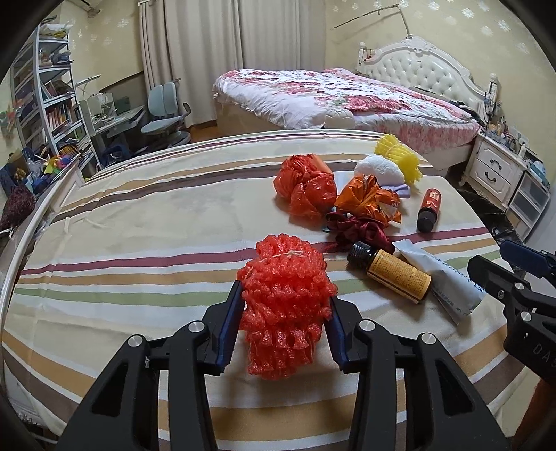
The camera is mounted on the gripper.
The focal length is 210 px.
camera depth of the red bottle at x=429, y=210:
187 mm
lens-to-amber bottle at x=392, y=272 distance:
140 mm
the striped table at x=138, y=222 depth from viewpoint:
221 mm
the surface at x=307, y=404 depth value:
97 mm
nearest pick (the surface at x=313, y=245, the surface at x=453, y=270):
The surface at x=453, y=270
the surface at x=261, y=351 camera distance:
88 mm
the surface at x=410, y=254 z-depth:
147 mm
